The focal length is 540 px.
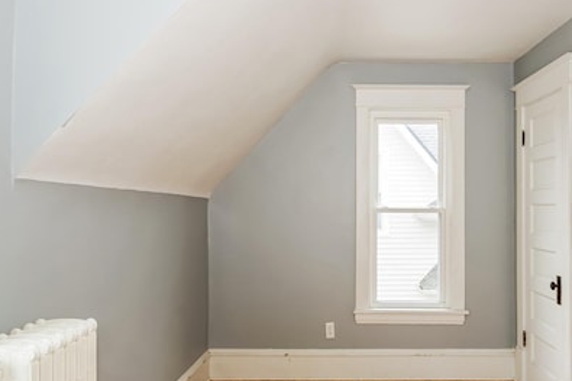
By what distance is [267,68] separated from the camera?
3.09 metres

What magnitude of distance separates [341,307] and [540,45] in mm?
2430

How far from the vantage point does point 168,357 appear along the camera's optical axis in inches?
133

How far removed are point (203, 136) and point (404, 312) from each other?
7.10ft

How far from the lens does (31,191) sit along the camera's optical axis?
6.45 feet

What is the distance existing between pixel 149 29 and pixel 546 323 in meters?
3.09

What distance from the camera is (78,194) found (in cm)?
230

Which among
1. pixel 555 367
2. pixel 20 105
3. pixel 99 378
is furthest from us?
pixel 555 367

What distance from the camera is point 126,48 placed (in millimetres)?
1898

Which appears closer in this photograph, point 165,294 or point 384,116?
point 165,294

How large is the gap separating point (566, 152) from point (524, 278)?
1174mm

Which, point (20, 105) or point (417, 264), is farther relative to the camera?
point (417, 264)

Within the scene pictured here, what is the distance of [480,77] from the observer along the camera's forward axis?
4.22m

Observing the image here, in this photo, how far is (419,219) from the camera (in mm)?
4296

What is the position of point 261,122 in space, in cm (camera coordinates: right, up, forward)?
(-17, 48, 393)

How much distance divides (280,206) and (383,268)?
0.97 meters

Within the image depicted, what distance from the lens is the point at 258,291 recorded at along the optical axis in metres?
4.35

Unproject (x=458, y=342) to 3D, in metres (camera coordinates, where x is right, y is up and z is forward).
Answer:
(1.37, -1.21, 4.16)

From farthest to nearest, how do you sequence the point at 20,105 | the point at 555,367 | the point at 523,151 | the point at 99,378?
the point at 523,151, the point at 555,367, the point at 99,378, the point at 20,105

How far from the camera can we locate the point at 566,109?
316 cm

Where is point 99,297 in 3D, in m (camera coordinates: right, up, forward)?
(-0.82, -0.48, 2.47)

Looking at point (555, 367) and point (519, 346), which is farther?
point (519, 346)

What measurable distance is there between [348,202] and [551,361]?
6.10ft
